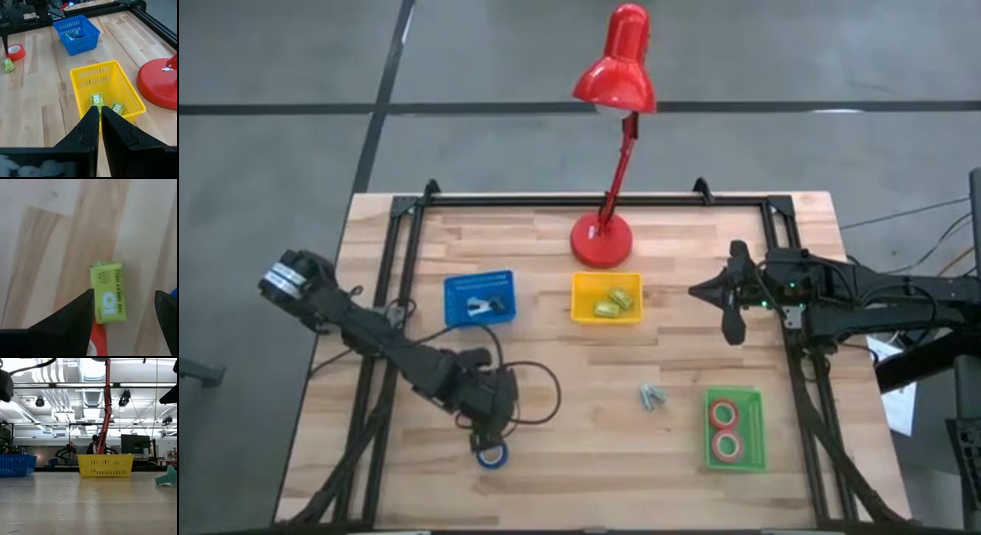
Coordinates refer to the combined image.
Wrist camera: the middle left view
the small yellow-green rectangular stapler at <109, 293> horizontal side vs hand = left
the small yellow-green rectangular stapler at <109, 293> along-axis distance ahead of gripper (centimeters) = 3
